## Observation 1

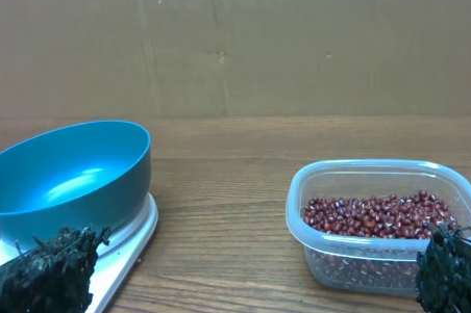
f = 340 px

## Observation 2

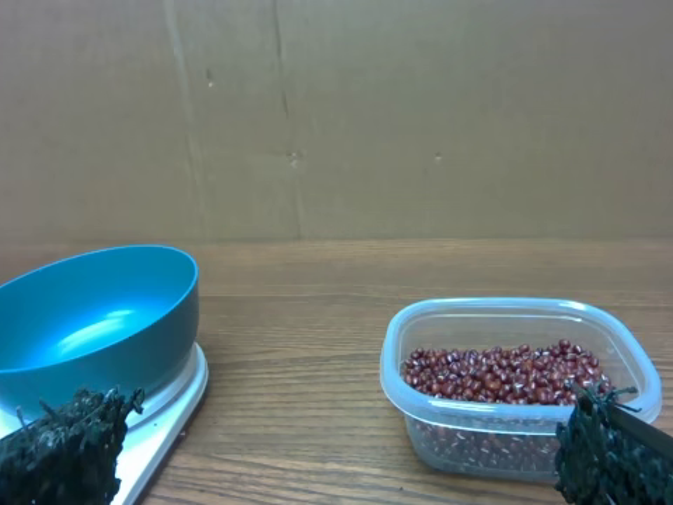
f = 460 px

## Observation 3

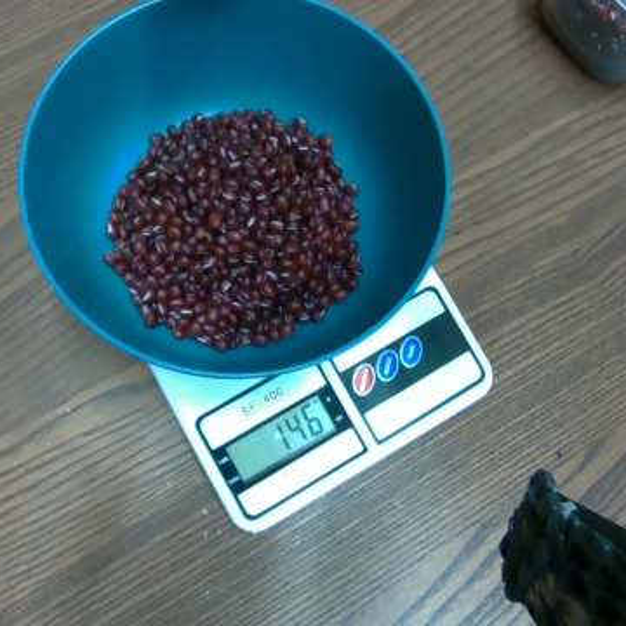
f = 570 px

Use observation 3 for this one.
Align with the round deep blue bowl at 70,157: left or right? left
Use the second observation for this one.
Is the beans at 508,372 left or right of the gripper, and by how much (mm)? right by 107
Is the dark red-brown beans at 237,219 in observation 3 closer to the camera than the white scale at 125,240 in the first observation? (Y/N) Y
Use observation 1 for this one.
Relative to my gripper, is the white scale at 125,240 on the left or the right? left
